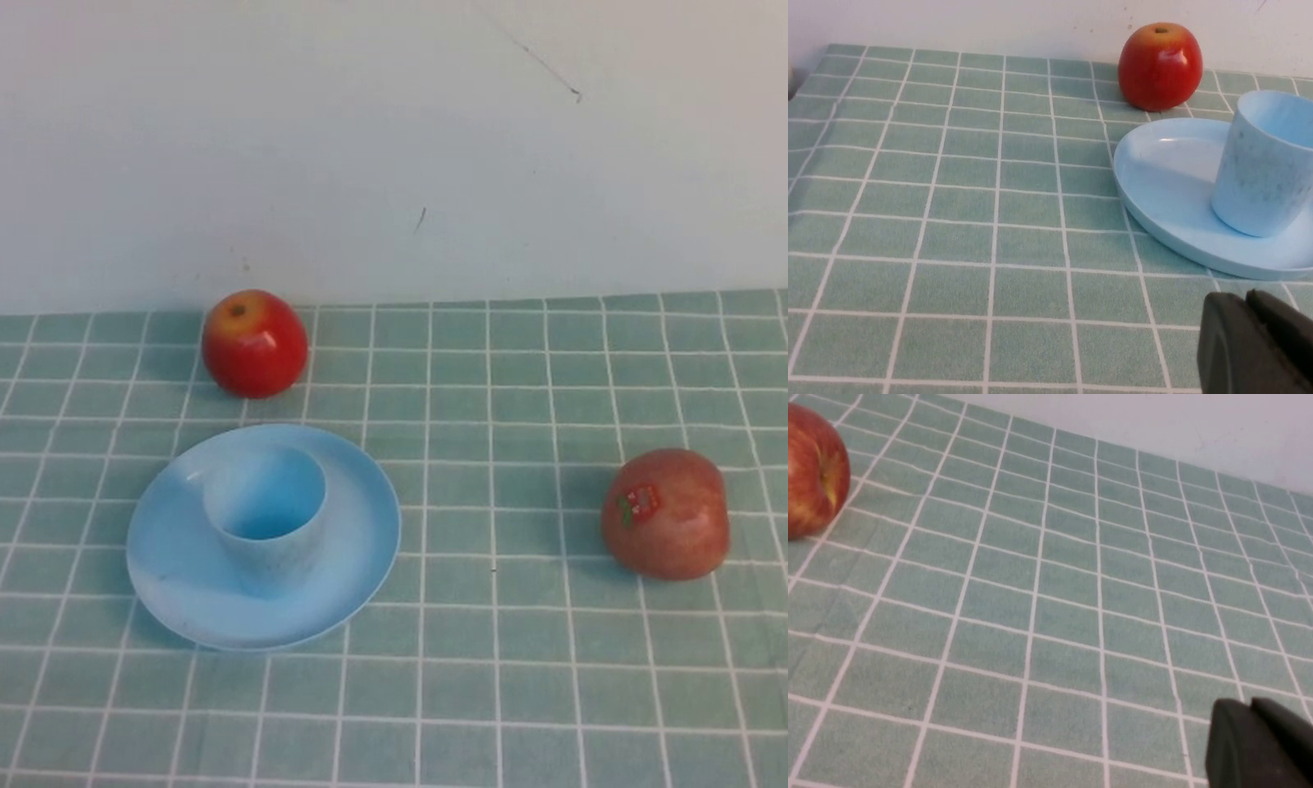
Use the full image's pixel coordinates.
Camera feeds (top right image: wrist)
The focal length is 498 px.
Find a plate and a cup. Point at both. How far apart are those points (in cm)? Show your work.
Plate: at (1165, 177), depth ≈ 41.4 cm
Cup: at (1268, 163), depth ≈ 31.8 cm
Offset in the image plane ≈ 4.3 cm
Depth offset = 41.4 - 31.8 = 9.6 cm
Straight-line distance = √(offset in the image plane² + depth offset²) = √(4.3² + 9.6²) = 10.5 cm
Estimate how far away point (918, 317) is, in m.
0.286
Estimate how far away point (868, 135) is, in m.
0.422
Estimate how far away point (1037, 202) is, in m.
0.376
